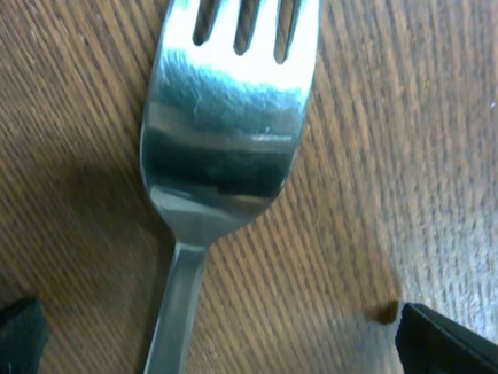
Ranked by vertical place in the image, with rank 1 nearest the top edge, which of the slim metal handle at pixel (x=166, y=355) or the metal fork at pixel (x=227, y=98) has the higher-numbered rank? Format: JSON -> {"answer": "the slim metal handle"}
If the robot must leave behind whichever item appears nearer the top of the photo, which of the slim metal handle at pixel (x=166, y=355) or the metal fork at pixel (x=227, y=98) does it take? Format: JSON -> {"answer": "the slim metal handle"}
